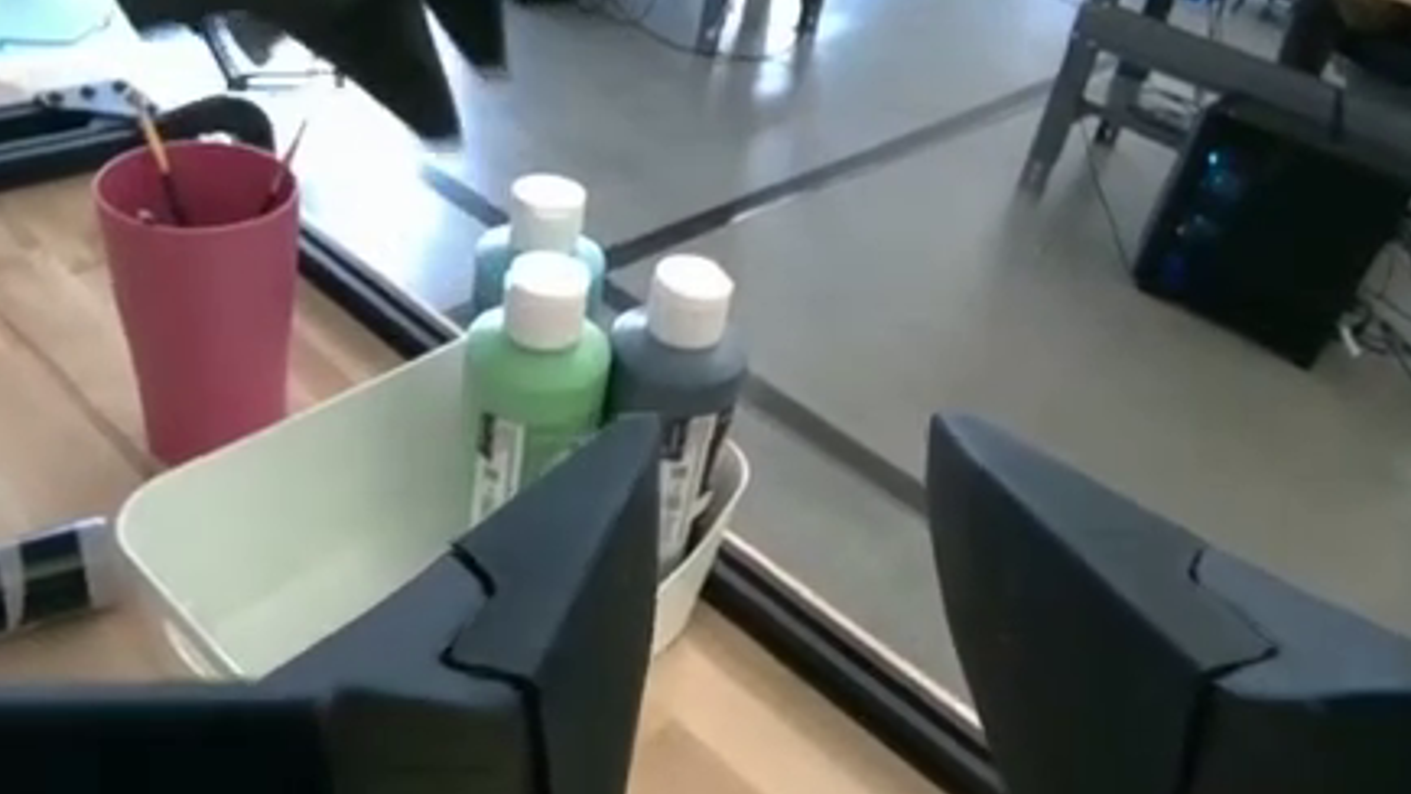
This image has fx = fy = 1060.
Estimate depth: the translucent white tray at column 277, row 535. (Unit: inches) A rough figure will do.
16 in

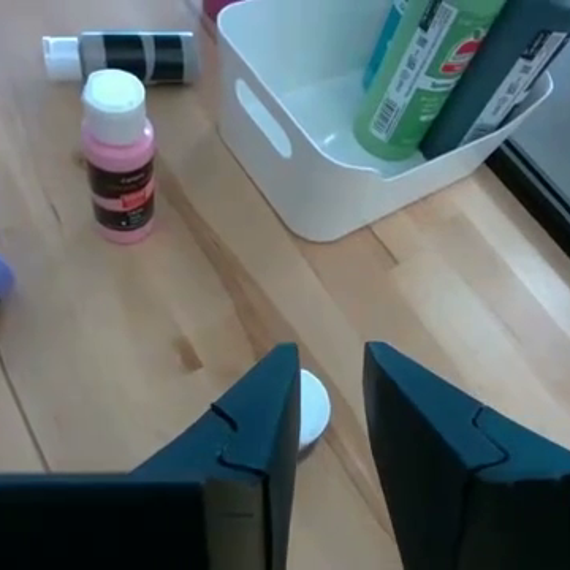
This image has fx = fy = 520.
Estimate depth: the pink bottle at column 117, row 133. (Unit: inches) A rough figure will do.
9 in

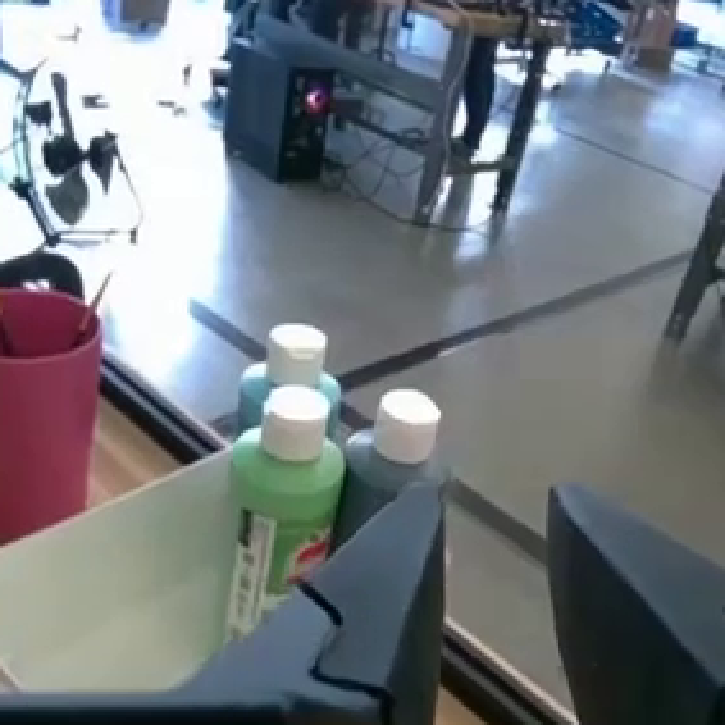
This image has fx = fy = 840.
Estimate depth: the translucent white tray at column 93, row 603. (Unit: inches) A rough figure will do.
16 in

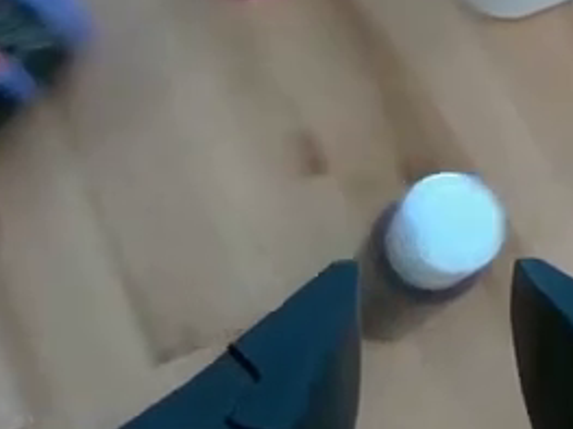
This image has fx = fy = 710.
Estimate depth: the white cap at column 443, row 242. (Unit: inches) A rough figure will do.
7 in

